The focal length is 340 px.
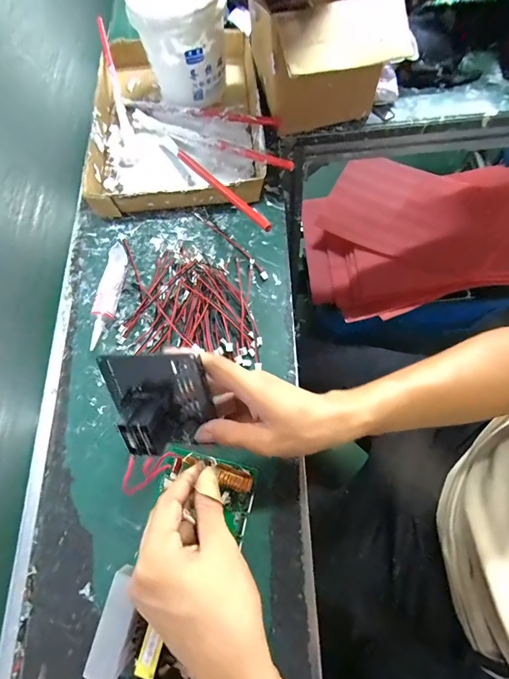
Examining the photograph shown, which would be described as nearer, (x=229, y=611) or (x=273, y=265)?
(x=229, y=611)

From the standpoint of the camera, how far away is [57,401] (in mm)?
377

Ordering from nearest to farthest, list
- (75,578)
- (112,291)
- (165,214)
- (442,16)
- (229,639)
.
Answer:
1. (229,639)
2. (75,578)
3. (112,291)
4. (165,214)
5. (442,16)

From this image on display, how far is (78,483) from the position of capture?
1.140 ft

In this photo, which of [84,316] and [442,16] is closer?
[84,316]

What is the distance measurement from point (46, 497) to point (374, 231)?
952 mm

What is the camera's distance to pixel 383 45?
0.361 m

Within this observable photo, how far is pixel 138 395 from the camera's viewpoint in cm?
28.4

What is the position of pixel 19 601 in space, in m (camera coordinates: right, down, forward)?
(-0.226, 0.252, 0.323)

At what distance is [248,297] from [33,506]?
0.321m

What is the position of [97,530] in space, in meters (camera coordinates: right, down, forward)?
(-0.154, 0.187, 0.329)

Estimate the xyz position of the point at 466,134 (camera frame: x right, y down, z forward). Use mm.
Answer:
(309, -299, 490)

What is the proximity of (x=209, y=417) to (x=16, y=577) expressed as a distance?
10.19 inches

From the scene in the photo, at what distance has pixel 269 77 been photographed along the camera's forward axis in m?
0.429

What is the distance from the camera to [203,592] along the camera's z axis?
7.94 inches

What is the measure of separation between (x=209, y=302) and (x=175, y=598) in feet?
0.887

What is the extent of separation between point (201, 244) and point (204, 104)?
0.254 m

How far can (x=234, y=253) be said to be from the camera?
1.393 feet

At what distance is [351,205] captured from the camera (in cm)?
98.2

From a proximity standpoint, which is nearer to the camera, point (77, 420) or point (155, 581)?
point (155, 581)

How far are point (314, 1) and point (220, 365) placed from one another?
0.415 metres

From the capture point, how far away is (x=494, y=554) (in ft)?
1.046

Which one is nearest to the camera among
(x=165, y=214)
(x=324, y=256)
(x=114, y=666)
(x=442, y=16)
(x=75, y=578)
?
(x=114, y=666)
